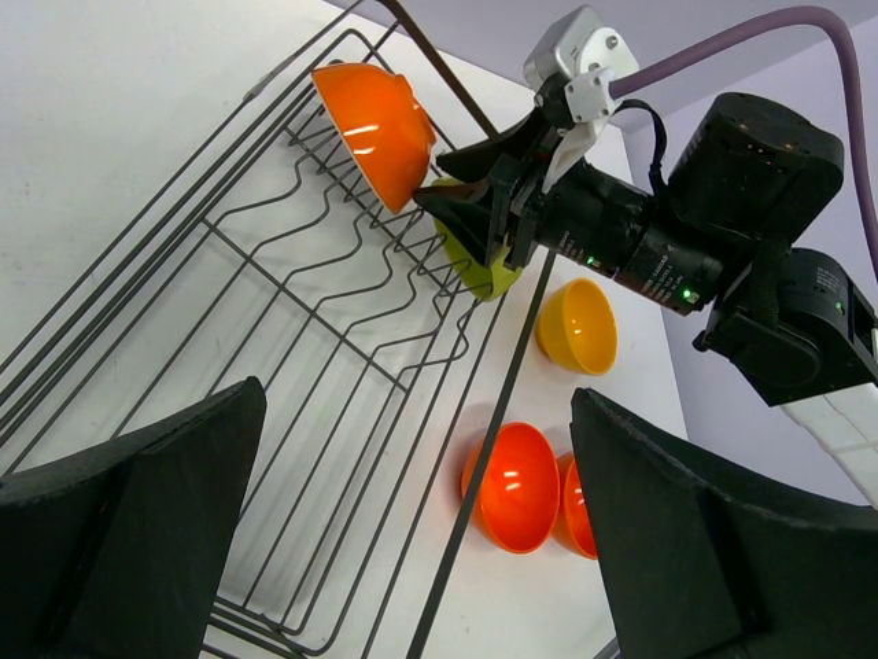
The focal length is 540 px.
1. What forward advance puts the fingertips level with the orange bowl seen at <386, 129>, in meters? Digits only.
0.250
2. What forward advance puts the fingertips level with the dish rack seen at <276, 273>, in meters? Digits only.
0.212
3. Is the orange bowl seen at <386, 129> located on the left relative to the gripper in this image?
Yes
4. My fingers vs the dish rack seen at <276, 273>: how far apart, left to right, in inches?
left: 4.7
